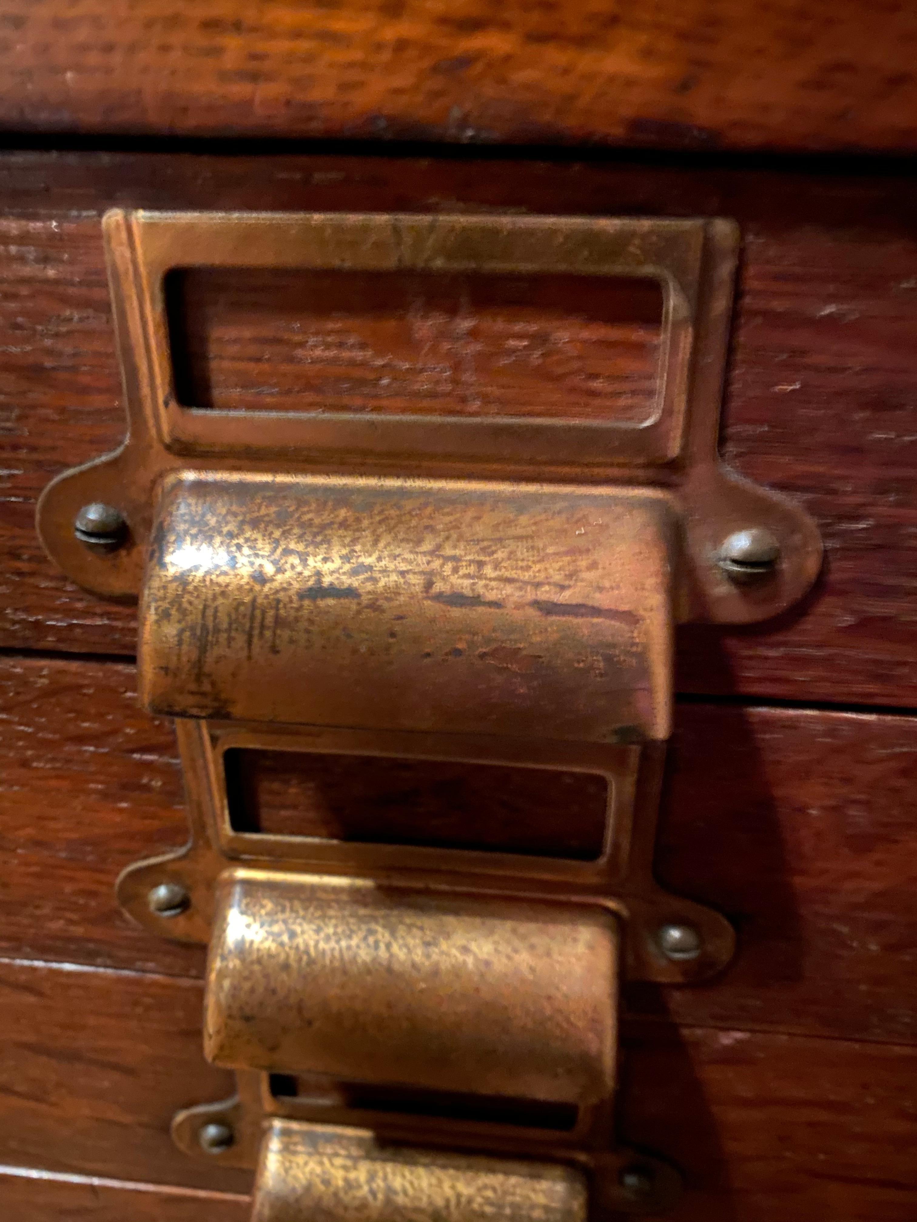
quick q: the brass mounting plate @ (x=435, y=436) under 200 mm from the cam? Yes.
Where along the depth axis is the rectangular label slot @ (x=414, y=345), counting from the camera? Approximately 130 mm.
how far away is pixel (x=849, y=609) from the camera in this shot Approximately 137 mm.
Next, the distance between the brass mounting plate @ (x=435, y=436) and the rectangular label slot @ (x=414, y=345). Approximately 11 mm.
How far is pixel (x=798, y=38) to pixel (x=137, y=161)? Approximately 71 mm.
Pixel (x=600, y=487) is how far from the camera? Approximately 133 mm.
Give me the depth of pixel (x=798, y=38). Approximately 110 mm.
